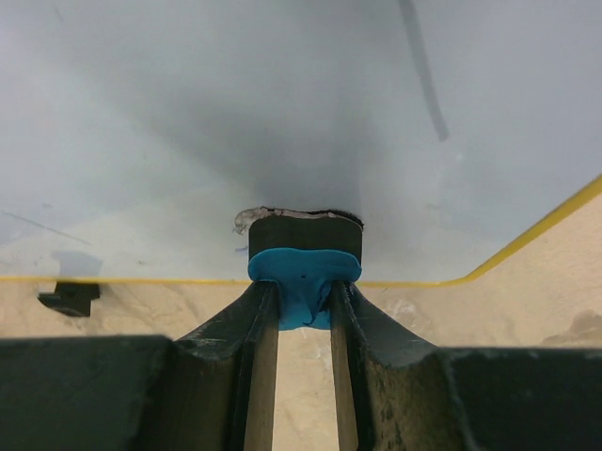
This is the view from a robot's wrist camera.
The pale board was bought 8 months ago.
Can you tell me whether pixel column 451, row 67 or pixel column 182, row 215 is closer to the camera?
Answer: pixel column 451, row 67
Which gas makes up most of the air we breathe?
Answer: Nitrogen gas
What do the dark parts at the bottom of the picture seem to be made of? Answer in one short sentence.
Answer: They look like they are made of plastic.
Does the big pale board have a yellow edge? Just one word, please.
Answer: Yes
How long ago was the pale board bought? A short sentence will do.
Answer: It was bought 8 months ago.
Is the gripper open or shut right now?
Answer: It is closed around something.
between the whiteboard at column 235, row 114 and the blue eraser at column 303, row 270 which is further from camera
Answer: the blue eraser
